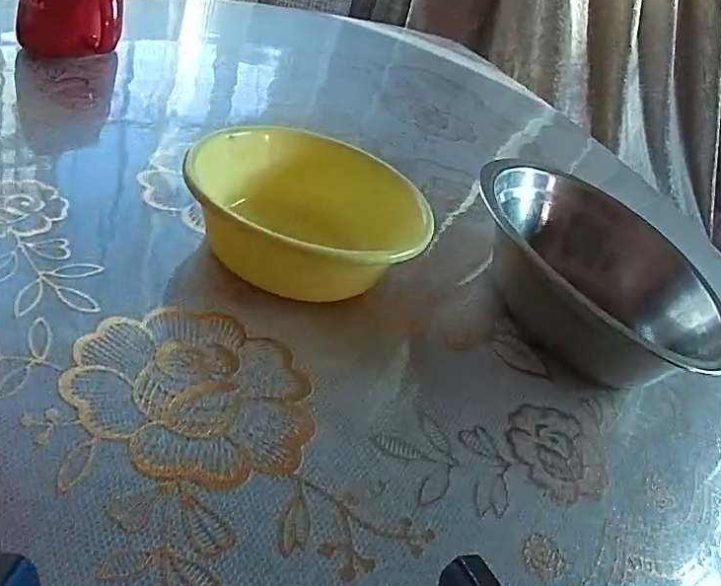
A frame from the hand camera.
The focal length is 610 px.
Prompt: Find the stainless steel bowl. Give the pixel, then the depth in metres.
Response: (603, 288), 0.36 meters

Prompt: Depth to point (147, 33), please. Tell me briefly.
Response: About 0.52 meters from the camera.

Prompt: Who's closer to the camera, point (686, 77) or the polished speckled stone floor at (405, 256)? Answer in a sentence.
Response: I can't spot any polished speckled stone floor.

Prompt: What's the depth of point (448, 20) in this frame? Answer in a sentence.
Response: That's 1.03 meters.

